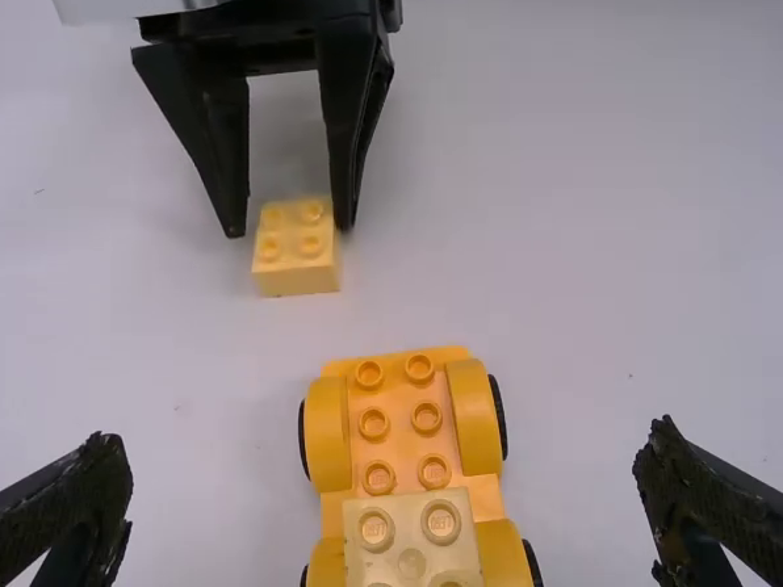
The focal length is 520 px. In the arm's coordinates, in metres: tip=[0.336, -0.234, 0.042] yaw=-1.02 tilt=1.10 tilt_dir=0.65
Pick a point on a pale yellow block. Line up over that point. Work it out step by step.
Pale yellow block: pixel (411, 548)
Where the gripper would land: (406, 508)
Gap right in the picture ≈ 0.001 m
Gap up in the picture ≈ -0.009 m
Picture right, in the arm's axes = (cos(yaw), sin(yaw)) = (cos(-1.02), sin(-1.02)) = (0.523, -0.852)
Picture up, in the arm's axes = (-sin(yaw), cos(yaw)) = (0.852, 0.523)
Move = gap right * picture right + gap up * picture up = 0.001 * (0.523, -0.852) + (-0.009) * (0.852, 0.523) = (-0.007, -0.006) m
New position = tip + move = (0.336, -0.234) + (-0.007, -0.006) = (0.329, -0.240) m
Distance to move = sqrt((-0.007)^2 + (-0.006)^2) = 0.009 m
Lined up already (within 0.02 m)? 0.009 < 0.02, so yes
